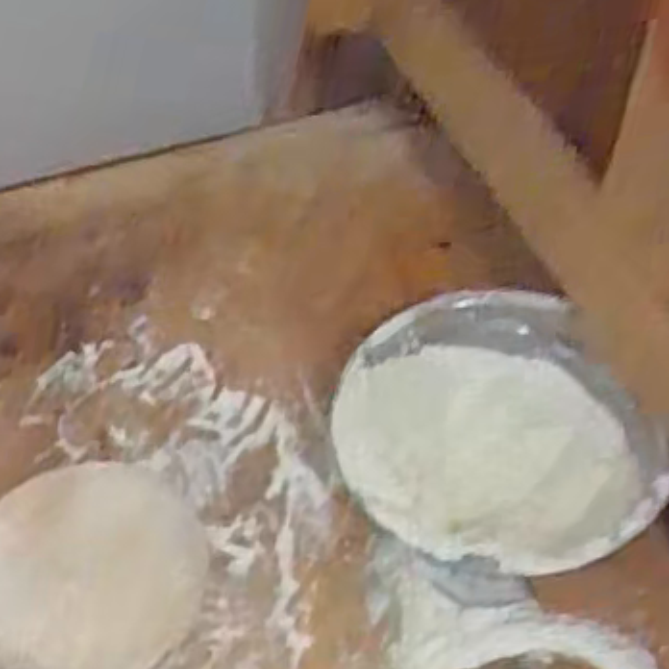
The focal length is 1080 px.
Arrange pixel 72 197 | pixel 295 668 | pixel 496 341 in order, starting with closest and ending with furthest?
1. pixel 295 668
2. pixel 496 341
3. pixel 72 197

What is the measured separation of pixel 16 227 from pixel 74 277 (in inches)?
2.26

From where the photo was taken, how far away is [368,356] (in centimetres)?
50.8

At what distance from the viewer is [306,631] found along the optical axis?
1.534 feet

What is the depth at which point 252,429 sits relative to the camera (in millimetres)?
534

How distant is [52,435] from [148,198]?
18.2 cm

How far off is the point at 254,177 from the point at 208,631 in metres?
0.302

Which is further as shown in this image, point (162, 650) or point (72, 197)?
point (72, 197)

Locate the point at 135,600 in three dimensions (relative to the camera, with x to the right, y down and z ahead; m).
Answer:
(-0.086, 0.114, 0.469)

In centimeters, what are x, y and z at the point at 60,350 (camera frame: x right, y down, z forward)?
(-14.8, 0.9, 57.6)

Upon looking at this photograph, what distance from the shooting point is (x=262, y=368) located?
1.852 ft

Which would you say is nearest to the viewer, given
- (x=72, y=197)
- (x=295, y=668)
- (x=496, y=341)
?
(x=295, y=668)

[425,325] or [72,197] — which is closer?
[425,325]

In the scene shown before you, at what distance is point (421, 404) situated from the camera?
0.509 m

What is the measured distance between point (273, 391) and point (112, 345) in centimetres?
9.3

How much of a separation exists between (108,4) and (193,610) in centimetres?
37.3

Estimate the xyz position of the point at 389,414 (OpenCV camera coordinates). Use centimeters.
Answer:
(2.4, 3.6, 49.2)

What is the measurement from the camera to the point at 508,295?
0.524 meters

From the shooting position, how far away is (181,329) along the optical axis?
580 millimetres

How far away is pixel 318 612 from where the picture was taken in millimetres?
474

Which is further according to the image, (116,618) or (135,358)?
(135,358)

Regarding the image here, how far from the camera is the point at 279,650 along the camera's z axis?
46.2 centimetres
